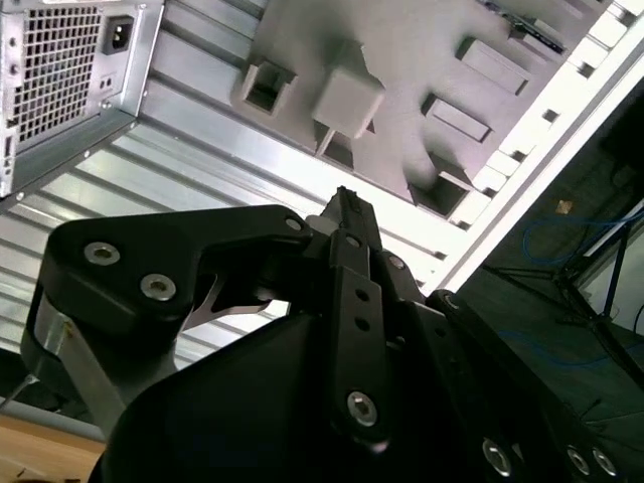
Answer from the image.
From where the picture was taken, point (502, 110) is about 12.6 inches away.
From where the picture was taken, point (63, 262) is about 2.8 inches away.
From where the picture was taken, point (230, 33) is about 12.0 inches away.
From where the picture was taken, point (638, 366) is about 37.7 inches away.
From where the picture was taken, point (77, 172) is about 14.6 inches away.
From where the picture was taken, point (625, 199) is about 48.1 inches away.
